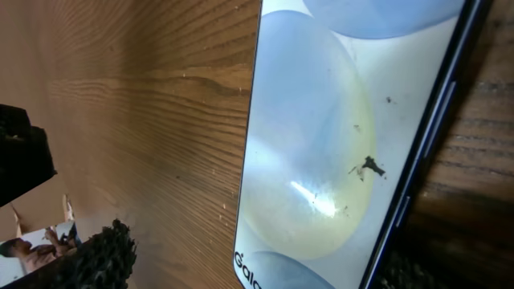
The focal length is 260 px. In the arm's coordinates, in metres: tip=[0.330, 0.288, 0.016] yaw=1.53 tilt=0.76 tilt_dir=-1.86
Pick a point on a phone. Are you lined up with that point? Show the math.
Phone: pixel (354, 87)
Spot straight below the gripper: (294, 213)
Offset right in the image ≈ 0.022 m
Offset up in the image ≈ 0.054 m
Image right, in the arm's axes = (cos(yaw), sin(yaw)) = (cos(1.53), sin(1.53)) = (0.041, 0.999)
Image up, in the arm's axes = (-sin(yaw), cos(yaw)) = (-0.999, 0.041)
Move = offset right · image right + offset up · image up = 0.022 · (0.041, 0.999) + 0.054 · (-0.999, 0.041) = (-0.053, 0.024) m
New position = tip + move = (0.330, 0.288) + (-0.053, 0.024) = (0.277, 0.312) m
Length of the move = √((-0.053)² + 0.024²) = 0.058 m
Lined up (within 0.02 m)? 0.058 ≥ 0.02, so no
